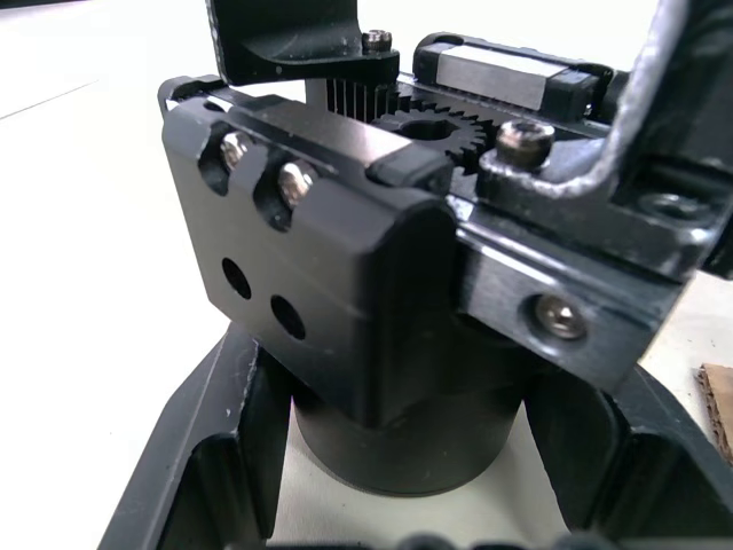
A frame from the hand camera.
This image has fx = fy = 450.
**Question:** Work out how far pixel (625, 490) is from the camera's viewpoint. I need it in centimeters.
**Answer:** approximately 6.2cm

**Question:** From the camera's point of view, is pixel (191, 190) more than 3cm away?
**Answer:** yep

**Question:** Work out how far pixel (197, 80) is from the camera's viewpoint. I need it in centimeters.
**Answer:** approximately 6.6cm

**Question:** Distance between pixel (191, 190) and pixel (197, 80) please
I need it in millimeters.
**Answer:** approximately 18mm

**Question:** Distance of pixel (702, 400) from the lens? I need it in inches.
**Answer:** approximately 4.0in

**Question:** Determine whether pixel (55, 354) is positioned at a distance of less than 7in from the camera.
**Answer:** yep

